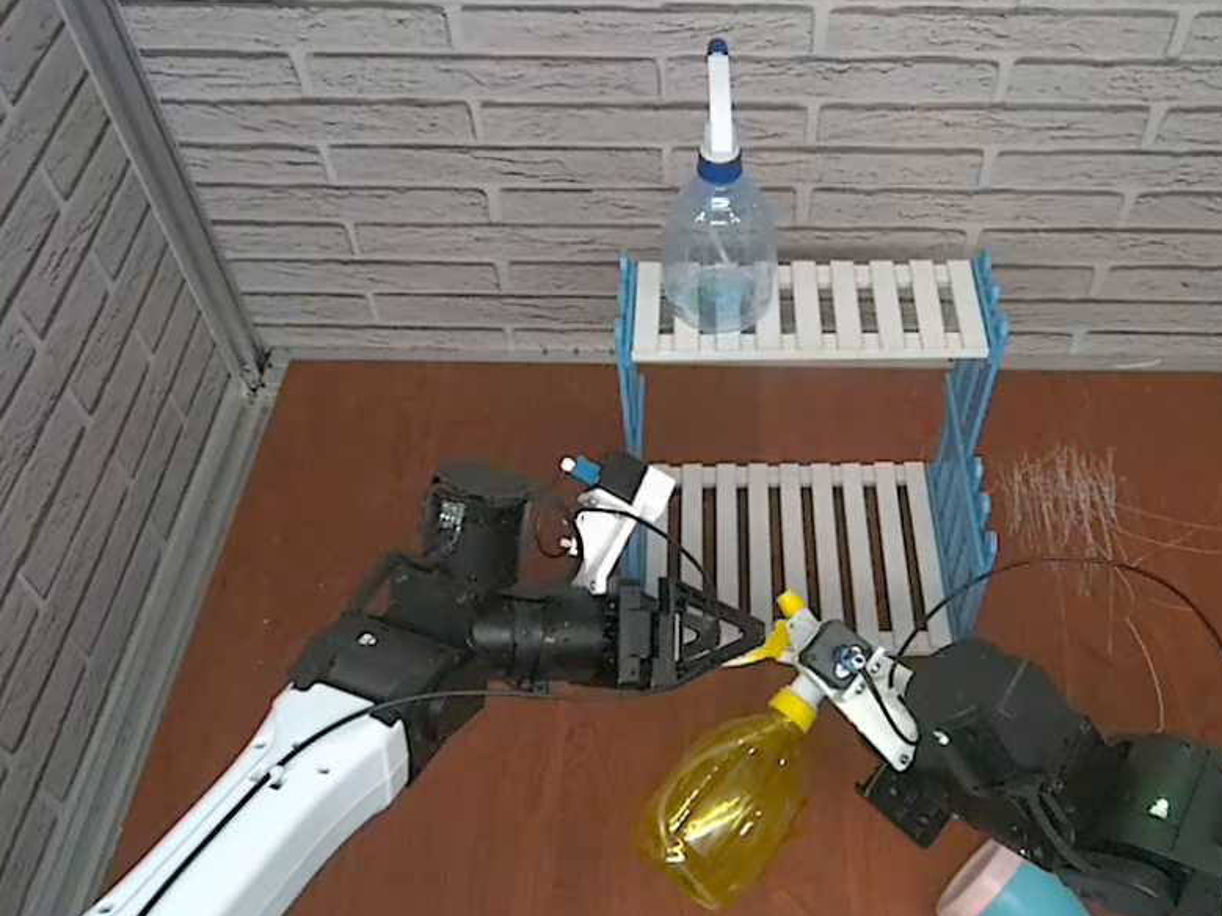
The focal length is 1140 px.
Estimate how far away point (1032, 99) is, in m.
1.026
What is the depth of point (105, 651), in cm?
101.0
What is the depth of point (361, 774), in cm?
53.2
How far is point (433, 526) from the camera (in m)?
0.607
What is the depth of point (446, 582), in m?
0.613
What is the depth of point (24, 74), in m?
0.875
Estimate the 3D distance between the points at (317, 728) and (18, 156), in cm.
60.6
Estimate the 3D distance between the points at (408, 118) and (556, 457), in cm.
50.2
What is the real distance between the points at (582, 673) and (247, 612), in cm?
50.1
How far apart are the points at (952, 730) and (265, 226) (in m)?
0.896
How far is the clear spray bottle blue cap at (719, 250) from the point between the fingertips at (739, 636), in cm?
31.8
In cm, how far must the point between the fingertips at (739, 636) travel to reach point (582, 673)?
11.3
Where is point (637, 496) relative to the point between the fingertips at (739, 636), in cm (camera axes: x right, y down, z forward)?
-6.4, -9.1, -2.9
